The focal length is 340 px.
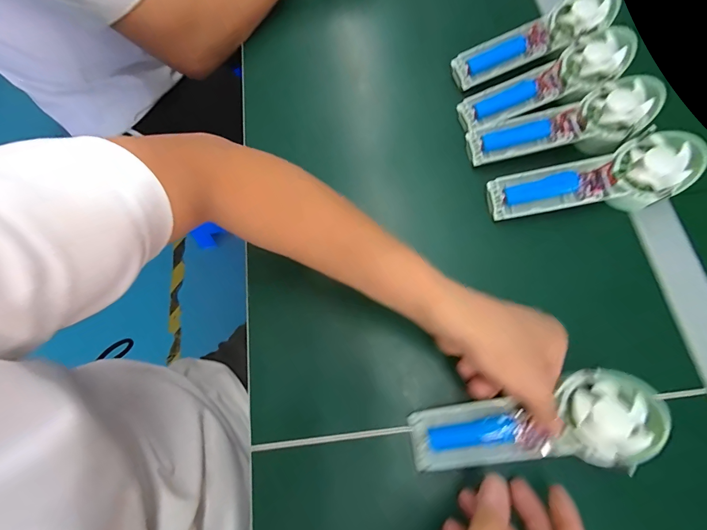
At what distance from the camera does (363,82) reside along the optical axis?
2.149ft

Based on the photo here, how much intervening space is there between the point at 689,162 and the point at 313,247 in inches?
13.31

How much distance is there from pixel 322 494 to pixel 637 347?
360 millimetres

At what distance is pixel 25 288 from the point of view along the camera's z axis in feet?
0.495

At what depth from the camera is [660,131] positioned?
317 millimetres

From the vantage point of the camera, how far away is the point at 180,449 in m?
0.313

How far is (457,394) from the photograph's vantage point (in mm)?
300

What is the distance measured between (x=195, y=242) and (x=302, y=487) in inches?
37.51

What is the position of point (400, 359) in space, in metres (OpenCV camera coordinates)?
(0.044, 0.089, 0.321)

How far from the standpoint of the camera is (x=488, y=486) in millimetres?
239

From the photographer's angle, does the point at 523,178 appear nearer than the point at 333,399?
No

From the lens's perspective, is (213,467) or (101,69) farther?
(101,69)

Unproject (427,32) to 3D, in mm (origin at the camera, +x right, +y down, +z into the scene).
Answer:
(136, -428, 631)

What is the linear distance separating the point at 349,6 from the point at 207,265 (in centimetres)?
85.4

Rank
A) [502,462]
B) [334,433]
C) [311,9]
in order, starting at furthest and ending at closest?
[311,9] → [334,433] → [502,462]

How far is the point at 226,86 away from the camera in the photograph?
2.088ft

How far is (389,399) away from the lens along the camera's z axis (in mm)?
307

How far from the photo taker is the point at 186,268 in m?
1.154

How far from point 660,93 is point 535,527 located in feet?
1.298

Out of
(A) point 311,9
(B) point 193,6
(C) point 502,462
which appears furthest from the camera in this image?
(A) point 311,9

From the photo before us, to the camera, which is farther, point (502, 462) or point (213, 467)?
point (213, 467)

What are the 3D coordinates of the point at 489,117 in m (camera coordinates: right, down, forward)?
(0.150, -0.163, 0.378)

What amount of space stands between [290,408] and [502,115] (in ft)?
1.222
